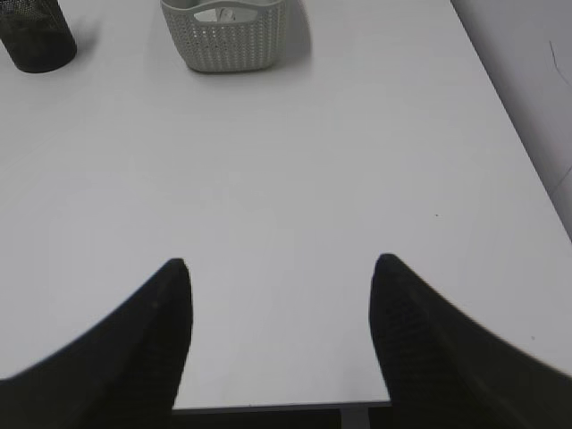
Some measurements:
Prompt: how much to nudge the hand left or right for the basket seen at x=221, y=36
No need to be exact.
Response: 61 mm left

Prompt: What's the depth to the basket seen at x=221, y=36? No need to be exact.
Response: 488 mm

